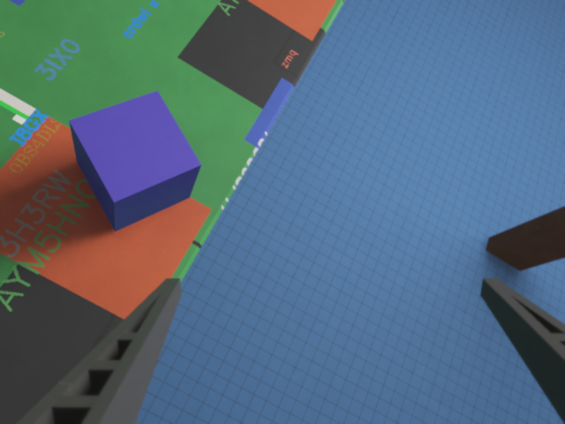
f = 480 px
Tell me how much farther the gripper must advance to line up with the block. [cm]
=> approx. 10.0 cm
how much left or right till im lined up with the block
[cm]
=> left by 7.6 cm
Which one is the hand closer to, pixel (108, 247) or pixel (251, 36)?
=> pixel (108, 247)
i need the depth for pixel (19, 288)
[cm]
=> approx. 21.3 cm
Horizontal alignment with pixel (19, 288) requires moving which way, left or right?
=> left
